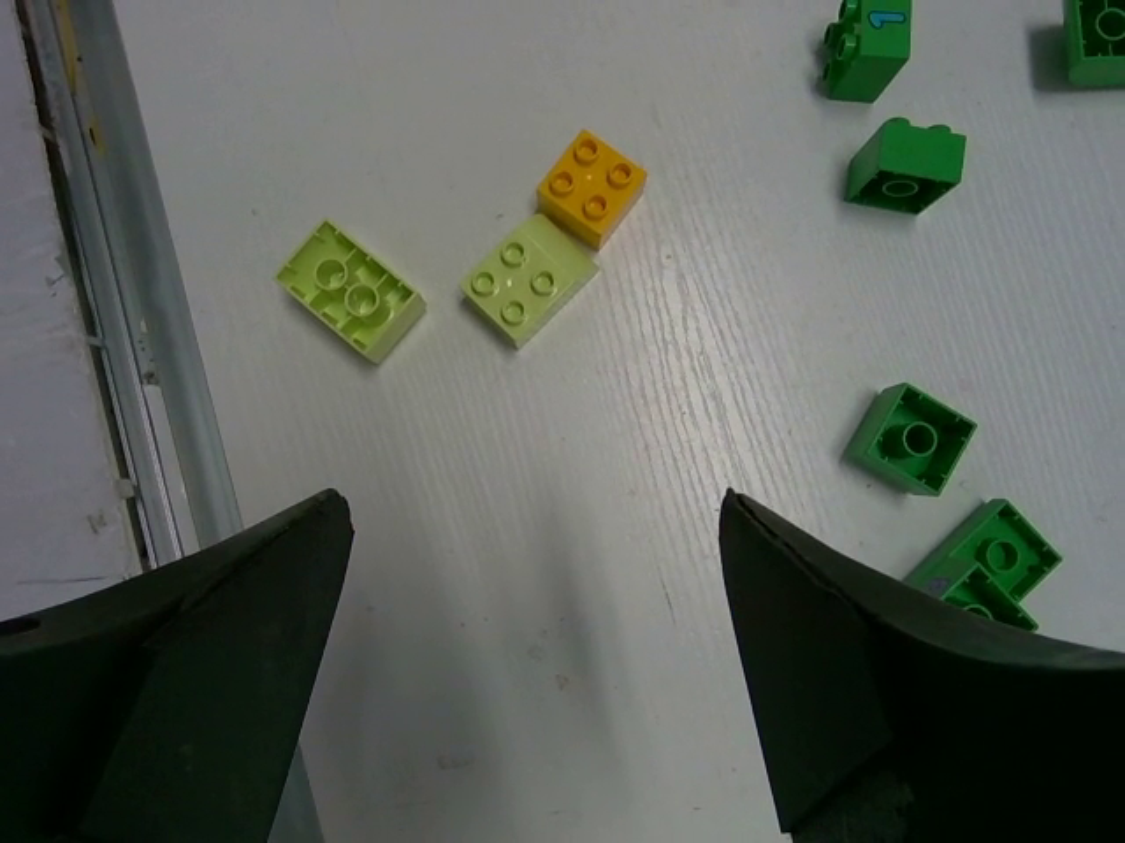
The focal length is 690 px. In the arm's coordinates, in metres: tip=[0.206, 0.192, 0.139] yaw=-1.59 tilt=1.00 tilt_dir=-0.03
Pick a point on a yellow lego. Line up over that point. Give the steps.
Yellow lego: at (591, 188)
Spot straight below the gripper: (541, 510)
Offset right in the image ≈ 0.018 m
Offset up in the image ≈ 0.125 m
Image right, in the arm's axes = (cos(yaw), sin(yaw)) = (cos(-1.59), sin(-1.59)) = (-0.019, -1.000)
Image up, in the arm's axes = (-sin(yaw), cos(yaw)) = (1.000, -0.019)
Move = offset right × image right + offset up × image up = 0.018 × (-0.019, -1.000) + 0.125 × (1.000, -0.019) = (0.125, -0.020) m
Goal = tip + move = (0.206, 0.192) + (0.125, -0.020) = (0.331, 0.172) m
Distance to move = √(0.125² + (-0.020)²) = 0.127 m
Lined up already (within 0.02 m)? 0.127 ≥ 0.02, so no
